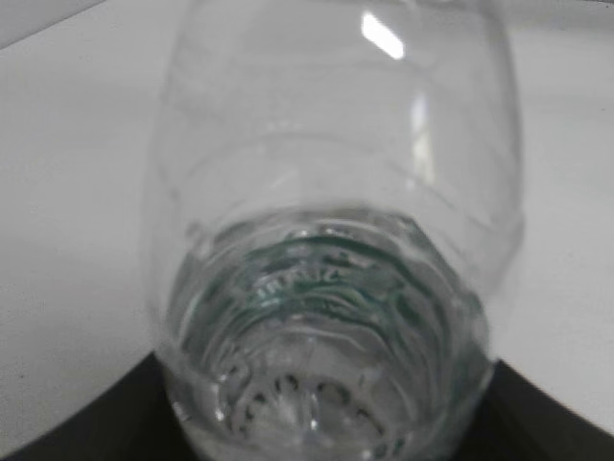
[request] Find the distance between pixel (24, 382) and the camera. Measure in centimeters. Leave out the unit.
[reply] 15.6
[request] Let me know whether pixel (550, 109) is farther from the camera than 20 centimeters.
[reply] yes
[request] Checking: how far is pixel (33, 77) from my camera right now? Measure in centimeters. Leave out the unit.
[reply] 30.9
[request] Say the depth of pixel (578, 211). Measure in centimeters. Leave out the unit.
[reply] 22.4
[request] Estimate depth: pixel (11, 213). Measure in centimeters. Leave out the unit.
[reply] 21.6
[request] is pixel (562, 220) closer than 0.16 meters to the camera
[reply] no
